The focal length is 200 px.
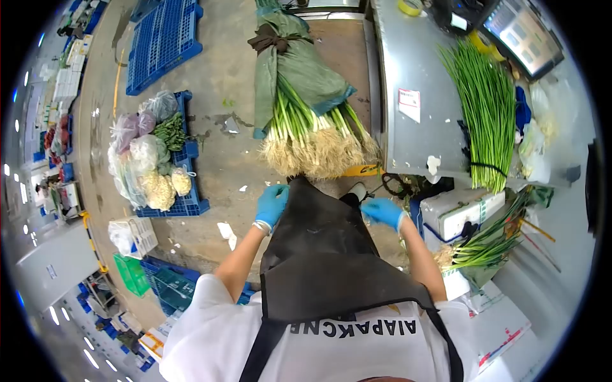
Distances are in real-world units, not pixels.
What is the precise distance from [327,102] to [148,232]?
2337mm

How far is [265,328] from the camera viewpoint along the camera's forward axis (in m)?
0.171

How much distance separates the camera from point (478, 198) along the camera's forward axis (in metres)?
0.669

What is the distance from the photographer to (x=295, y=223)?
0.630 m

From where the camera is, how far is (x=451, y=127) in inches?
18.69

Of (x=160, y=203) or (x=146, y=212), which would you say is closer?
(x=160, y=203)

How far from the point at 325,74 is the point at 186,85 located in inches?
56.84

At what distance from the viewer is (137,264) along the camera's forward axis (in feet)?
5.463

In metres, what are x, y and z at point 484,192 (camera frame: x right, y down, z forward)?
(0.920, 0.014, 0.663)

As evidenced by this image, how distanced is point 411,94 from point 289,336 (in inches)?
25.01

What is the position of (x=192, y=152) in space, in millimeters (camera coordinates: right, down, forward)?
(-885, -301, 1394)

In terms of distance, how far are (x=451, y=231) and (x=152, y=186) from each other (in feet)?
6.431

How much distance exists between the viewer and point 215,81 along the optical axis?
4.325 ft

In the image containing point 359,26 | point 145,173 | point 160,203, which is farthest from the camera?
point 160,203

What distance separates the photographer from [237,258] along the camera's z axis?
1.332 feet

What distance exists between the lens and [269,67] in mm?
528

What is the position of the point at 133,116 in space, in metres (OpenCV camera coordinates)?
(-1.344, -0.579, 1.048)

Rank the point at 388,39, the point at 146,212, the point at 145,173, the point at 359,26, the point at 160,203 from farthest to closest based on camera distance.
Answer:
1. the point at 146,212
2. the point at 160,203
3. the point at 145,173
4. the point at 359,26
5. the point at 388,39

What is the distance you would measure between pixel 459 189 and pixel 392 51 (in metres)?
0.829

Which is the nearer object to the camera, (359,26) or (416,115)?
(416,115)

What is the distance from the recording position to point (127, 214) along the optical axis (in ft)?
6.155

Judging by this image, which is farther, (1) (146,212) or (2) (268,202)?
(1) (146,212)

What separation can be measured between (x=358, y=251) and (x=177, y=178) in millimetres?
1381
